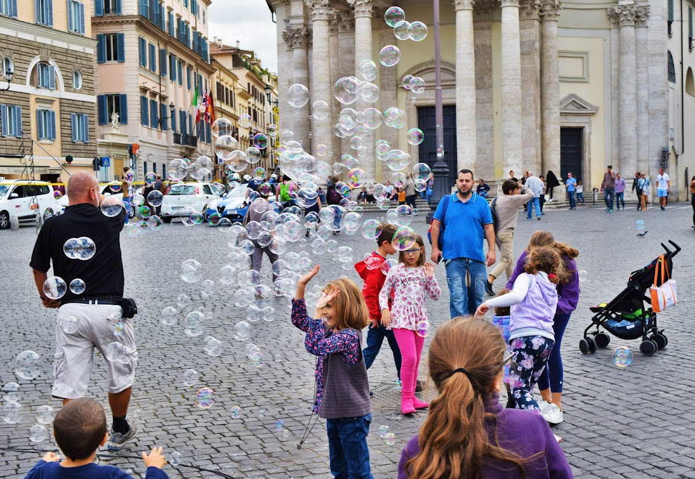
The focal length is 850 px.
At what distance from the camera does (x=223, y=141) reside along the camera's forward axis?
11039mm

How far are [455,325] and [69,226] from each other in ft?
10.7

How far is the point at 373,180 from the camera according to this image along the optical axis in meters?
33.2

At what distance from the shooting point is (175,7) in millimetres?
56500

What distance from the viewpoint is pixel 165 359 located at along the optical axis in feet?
25.5

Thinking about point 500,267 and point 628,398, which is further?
point 500,267

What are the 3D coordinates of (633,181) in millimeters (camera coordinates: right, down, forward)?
(11693, -2358, 34594)

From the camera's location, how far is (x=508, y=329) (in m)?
5.63

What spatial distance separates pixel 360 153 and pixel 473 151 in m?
4.32

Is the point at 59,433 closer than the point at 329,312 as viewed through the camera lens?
Yes

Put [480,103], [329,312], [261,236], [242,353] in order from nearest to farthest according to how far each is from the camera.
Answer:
1. [329,312]
2. [242,353]
3. [261,236]
4. [480,103]

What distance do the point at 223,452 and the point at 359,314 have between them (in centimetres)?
141

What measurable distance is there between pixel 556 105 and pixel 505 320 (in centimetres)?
2892

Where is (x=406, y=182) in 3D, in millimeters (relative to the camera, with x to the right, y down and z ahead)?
(1973, -1914, 28375)

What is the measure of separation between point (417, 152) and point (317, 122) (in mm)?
4310

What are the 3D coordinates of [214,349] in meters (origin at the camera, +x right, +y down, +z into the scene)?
(-1.08, 0.89, 6.87)

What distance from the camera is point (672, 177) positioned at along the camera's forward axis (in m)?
39.0

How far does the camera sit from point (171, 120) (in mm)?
54562

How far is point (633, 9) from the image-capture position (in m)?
34.4

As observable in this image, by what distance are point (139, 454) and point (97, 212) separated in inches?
58.9

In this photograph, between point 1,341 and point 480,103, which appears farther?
point 480,103

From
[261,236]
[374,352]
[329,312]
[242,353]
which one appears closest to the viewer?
[329,312]

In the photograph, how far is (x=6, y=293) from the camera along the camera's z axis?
39.5 feet
